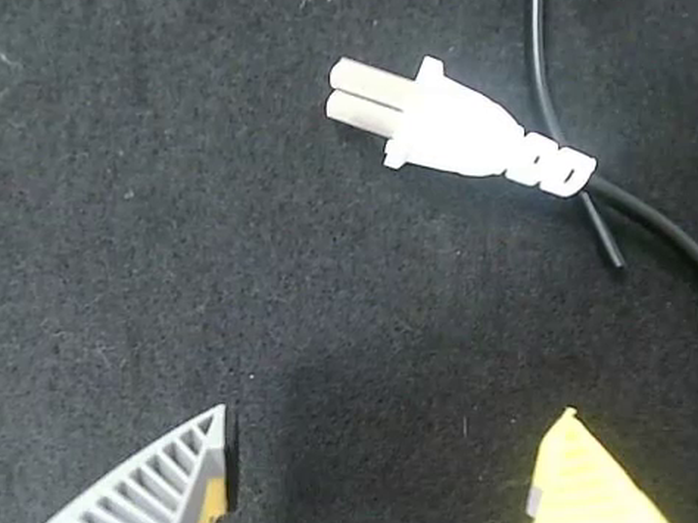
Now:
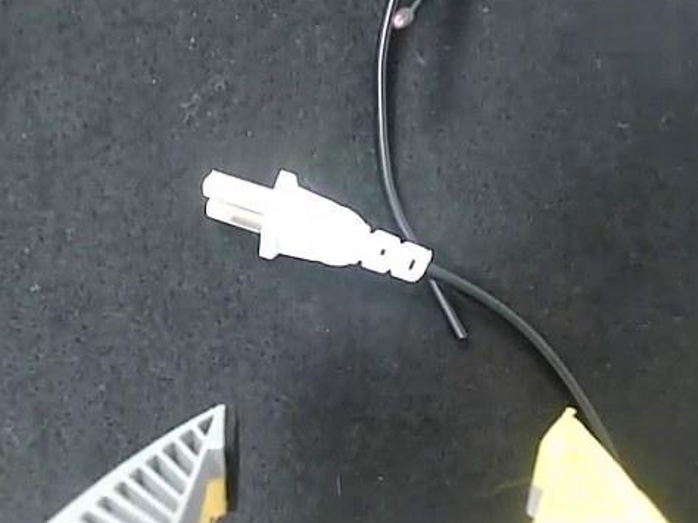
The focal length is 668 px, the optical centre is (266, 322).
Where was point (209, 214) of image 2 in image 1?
[329, 113]
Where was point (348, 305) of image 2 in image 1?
[483, 224]
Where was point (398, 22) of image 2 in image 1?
out of view
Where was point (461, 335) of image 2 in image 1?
[618, 262]
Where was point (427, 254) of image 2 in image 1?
[590, 162]
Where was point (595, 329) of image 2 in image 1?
out of view
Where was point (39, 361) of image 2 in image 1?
[132, 277]
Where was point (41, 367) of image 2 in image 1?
[135, 284]
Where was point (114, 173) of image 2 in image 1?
[218, 66]
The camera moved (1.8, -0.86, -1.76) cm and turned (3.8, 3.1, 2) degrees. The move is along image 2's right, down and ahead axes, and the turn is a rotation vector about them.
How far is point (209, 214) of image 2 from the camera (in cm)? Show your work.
Match in image 1: (329, 113)
Lens distortion: small
Corrected for the turn = (329, 113) rotated by (-3.8, -3.1, -2) degrees = (285, 160)
Shift in x = 285 − 209 = 76 px
Pixels from centre = 285 − 266 = 19 px
Depth = (focal length × move right − pixels from centre × move ahead) / shift = (668 × 1.8 − 19 × (-1.76)) / 76 = (1202.4 − (-33.44)) / 76 = 1235.84 / 76 = 16.3 cm
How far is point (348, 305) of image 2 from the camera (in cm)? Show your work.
Match in image 1: (483, 224)
Lens distortion: small
Corrected for the turn = (483, 224) rotated by (-3.8, -3.1, -2) degrees = (440, 263)
Shift in x = 440 − 348 = 92 px
Pixels from centre = 440 − 266 = 174 px
Depth = (focal length × move right − pixels from centre × move ahead) / shift = (668 × 1.8 − 174 × (-1.76)) / 92 = (1202.4 − (-306.24)) / 92 = 1508.64 / 92 = 16.4 cm
